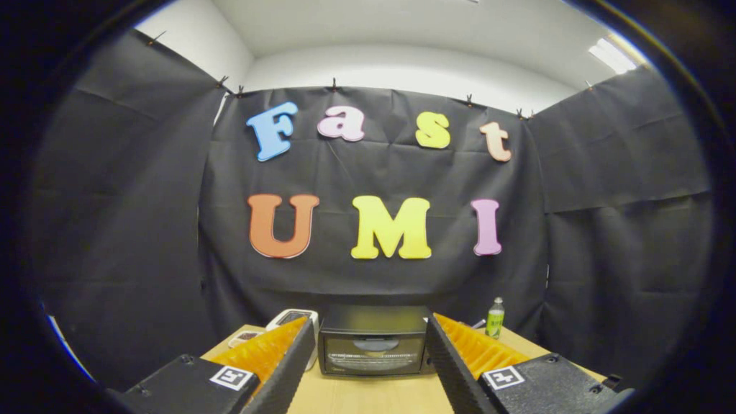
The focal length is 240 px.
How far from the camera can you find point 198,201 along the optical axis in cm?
83.8

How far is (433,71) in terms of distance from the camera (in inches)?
48.63

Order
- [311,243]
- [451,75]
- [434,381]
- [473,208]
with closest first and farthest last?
[434,381]
[311,243]
[473,208]
[451,75]

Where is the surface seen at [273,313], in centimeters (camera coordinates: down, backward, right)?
(48.5, -81.0, -39.4)

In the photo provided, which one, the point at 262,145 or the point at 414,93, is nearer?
the point at 262,145

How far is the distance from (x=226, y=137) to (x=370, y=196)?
30.97 inches

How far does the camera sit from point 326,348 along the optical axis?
0.452 meters

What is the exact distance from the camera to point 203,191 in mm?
864

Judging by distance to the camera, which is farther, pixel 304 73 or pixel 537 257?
pixel 304 73

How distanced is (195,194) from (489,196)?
134.0cm

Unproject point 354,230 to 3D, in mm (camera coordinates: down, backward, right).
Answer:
(106, -948, -56)

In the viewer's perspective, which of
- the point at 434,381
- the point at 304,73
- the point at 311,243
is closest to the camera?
the point at 434,381

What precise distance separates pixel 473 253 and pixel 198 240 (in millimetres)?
1222

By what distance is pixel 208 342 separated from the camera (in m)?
0.706

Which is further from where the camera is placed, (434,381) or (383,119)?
(383,119)

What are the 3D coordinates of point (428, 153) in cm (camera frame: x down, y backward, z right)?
(-29.9, -106.9, 28.3)

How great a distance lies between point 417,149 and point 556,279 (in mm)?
1025

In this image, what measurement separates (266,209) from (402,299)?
703mm

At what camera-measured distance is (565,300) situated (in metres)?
0.746

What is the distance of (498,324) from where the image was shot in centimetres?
60.6

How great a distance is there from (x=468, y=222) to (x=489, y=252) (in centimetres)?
18.5

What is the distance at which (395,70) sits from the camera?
120.3 centimetres

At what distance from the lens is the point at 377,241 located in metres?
0.941
